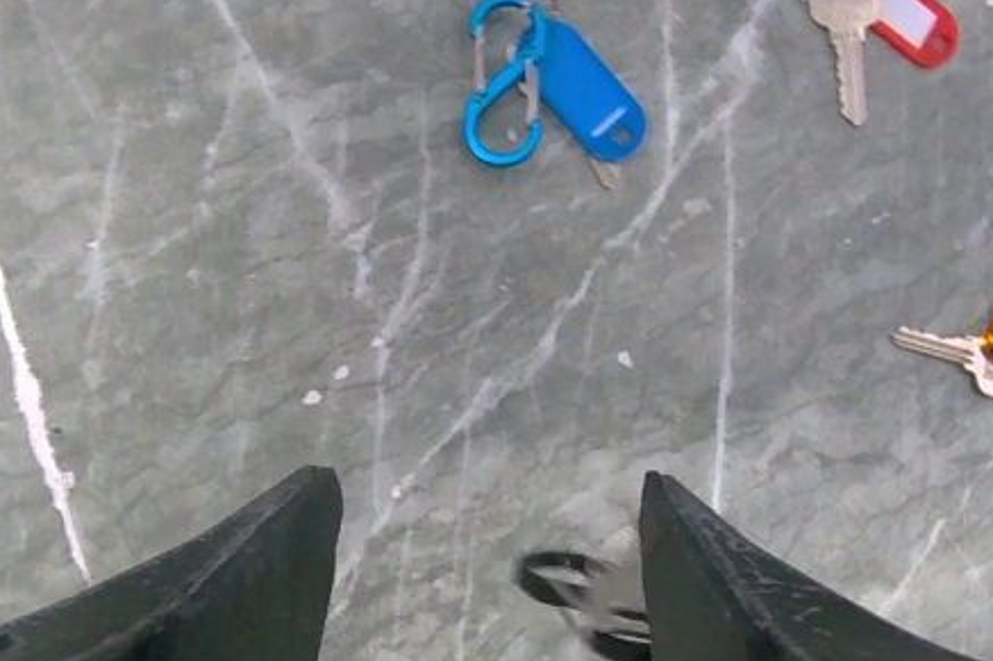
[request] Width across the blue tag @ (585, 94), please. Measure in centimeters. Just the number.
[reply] 2.2
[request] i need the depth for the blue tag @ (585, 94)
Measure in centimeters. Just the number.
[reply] 26.7
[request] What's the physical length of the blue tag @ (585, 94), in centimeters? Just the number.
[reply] 4.1
